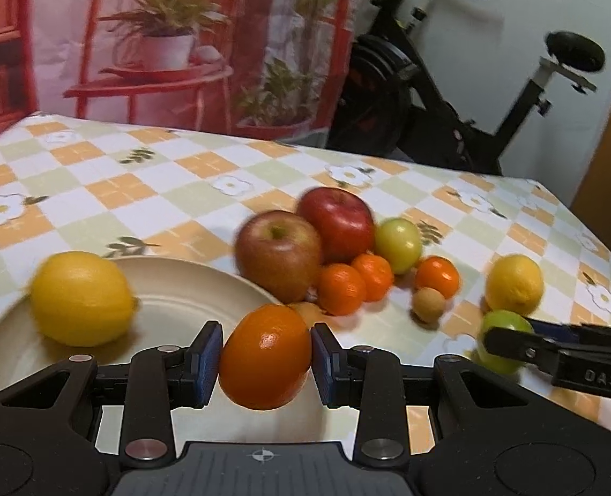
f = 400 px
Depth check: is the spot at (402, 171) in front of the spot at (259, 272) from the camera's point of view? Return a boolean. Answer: False
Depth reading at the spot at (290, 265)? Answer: 10.7 inches
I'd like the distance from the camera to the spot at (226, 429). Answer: 8.2 inches
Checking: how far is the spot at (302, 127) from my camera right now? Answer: 54.9 inches
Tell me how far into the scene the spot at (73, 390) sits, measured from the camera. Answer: 3.1 inches
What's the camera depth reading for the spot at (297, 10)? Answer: 42.4 inches
